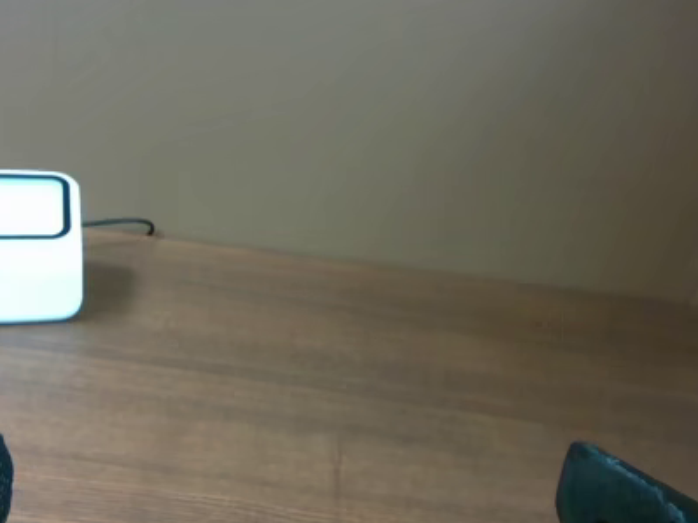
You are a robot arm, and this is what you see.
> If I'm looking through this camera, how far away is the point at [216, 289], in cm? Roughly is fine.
54 cm
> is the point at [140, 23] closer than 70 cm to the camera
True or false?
true
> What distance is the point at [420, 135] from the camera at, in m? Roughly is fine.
0.61 m
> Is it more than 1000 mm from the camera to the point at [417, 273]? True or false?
false
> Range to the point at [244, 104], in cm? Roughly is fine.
57 cm
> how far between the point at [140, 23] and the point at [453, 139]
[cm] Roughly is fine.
34 cm
